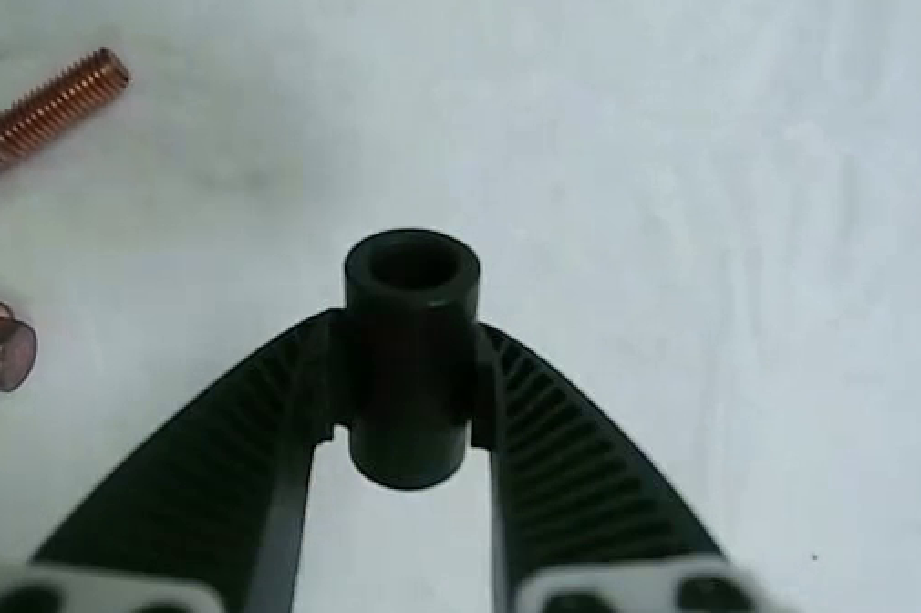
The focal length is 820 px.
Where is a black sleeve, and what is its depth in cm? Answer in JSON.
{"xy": [411, 309], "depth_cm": 11.6}
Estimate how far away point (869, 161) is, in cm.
17.4
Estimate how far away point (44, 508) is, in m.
0.19
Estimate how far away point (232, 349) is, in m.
0.18
